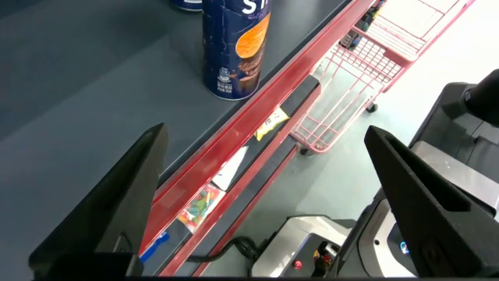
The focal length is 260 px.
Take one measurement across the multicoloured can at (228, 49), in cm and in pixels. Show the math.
Real size ≈ 5.7 cm
Edges: (204, 49), (263, 49)
Apparent size = 263 − 204 = 59 px
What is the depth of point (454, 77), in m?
1.790
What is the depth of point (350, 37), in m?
0.812
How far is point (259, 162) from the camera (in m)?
0.750
